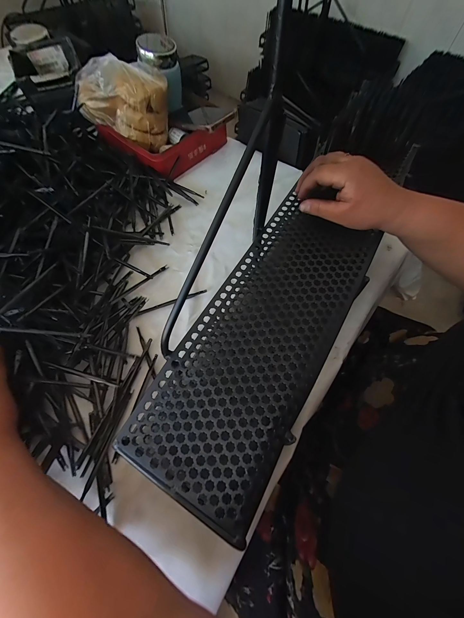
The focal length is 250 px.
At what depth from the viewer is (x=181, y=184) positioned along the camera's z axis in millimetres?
485

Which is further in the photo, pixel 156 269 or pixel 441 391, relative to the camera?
pixel 156 269

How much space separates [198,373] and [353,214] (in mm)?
258

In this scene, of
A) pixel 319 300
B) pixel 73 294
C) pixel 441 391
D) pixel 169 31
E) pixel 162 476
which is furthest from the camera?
pixel 169 31

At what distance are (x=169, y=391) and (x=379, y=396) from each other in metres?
0.232

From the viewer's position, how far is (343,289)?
0.294m

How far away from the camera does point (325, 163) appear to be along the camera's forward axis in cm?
30.5

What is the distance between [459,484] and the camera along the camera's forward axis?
5.81 inches

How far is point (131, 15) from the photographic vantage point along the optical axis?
1.134 metres

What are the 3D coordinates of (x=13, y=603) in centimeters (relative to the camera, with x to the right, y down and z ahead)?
(-14.3, 19.3, 16.6)

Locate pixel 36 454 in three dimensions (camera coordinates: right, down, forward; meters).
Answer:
(-0.221, 0.165, 0.286)

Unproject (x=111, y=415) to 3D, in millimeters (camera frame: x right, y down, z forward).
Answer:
(-142, 126, 299)

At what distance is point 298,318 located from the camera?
279 mm

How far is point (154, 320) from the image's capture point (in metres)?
0.371

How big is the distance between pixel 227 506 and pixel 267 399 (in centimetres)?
9.3

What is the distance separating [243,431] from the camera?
0.233 metres

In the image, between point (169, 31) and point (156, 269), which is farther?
point (169, 31)

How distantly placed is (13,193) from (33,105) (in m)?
0.334

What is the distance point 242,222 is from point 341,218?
187 millimetres

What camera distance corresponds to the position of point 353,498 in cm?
21.1

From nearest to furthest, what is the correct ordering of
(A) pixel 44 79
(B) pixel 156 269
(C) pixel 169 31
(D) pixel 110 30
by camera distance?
(B) pixel 156 269 < (A) pixel 44 79 < (D) pixel 110 30 < (C) pixel 169 31

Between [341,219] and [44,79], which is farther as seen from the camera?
[44,79]

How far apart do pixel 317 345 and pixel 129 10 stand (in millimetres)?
1704
